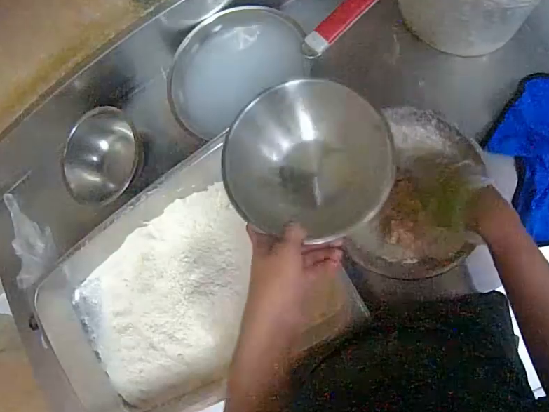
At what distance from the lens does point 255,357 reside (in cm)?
40.4

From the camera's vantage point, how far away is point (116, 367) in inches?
29.13

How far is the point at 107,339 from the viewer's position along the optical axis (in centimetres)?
74.7

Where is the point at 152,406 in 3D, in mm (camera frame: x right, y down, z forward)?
(-228, 360, 708)

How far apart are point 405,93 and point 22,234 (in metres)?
0.78

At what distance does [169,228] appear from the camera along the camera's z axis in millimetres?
713

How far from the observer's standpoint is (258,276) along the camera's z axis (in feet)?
1.41

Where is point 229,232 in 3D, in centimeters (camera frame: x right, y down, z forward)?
(-7.2, 4.2, 69.2)

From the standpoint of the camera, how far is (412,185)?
1.854 feet

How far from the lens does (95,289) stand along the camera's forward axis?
76.4 cm

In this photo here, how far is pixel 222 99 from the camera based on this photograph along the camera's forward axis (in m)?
0.64

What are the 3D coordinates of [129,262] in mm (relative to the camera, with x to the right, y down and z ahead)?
(-260, 97, 739)

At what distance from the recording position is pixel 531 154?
0.56 m
